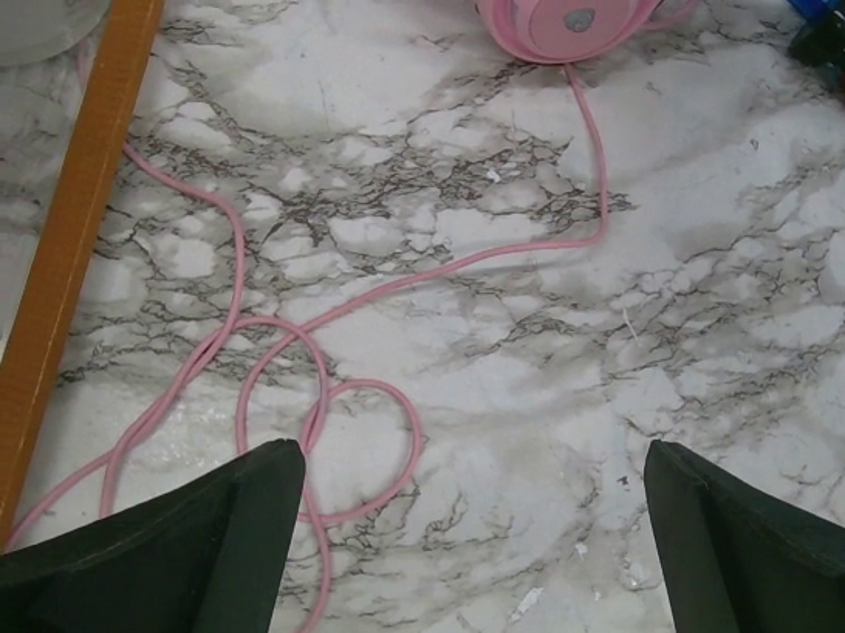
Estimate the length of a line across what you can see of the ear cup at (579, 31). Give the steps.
Physical size ~ 8.2 cm
Edge pixels: (489, 31), (633, 31)
Apparent size = 633 - 489 = 144 px
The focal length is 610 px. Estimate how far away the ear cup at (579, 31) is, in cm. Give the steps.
Distance from the camera = focal length * physical size / apparent size = 610 * 8.2 / 144 = 34.7 cm
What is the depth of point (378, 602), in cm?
31.7
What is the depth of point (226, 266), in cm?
31.8
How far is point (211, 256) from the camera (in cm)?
31.6
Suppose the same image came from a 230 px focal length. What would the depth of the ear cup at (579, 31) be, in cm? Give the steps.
Distance from the camera = focal length * physical size / apparent size = 230 * 8.2 / 144 = 13.1 cm
